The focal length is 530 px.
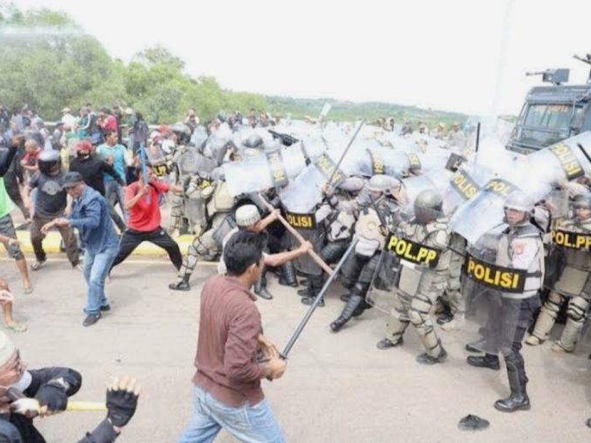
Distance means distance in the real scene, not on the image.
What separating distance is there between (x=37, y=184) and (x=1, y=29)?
1228 inches

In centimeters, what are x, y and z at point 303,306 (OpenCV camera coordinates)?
(10, 101, 626)

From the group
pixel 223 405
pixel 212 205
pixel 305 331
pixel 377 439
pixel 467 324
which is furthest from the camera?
pixel 212 205

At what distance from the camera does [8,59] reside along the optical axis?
2655 cm

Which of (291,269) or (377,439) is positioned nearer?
(377,439)

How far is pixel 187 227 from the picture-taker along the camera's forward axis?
28.7 ft

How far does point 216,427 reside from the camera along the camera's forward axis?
9.42 ft

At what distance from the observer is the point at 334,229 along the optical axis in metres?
6.11

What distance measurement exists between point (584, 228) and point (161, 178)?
554cm

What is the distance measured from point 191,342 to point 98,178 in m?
3.25

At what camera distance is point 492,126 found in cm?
990

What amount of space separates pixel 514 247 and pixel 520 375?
1014 mm

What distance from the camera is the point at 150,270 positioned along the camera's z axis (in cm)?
731

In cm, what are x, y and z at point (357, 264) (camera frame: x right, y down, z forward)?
(68, 47, 581)

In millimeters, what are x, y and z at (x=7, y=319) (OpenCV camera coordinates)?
(-2873, 973, 5280)

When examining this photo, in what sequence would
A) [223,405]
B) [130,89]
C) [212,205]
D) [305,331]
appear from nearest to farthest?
1. [223,405]
2. [305,331]
3. [212,205]
4. [130,89]

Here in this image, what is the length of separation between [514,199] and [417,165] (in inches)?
160

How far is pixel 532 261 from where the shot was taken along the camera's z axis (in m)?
4.10

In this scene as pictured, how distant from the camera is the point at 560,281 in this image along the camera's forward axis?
5235mm

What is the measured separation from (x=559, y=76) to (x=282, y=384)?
30.5 ft

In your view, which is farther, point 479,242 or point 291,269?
point 291,269

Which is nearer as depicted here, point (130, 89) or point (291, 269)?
point (291, 269)

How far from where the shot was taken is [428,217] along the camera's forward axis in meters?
4.72
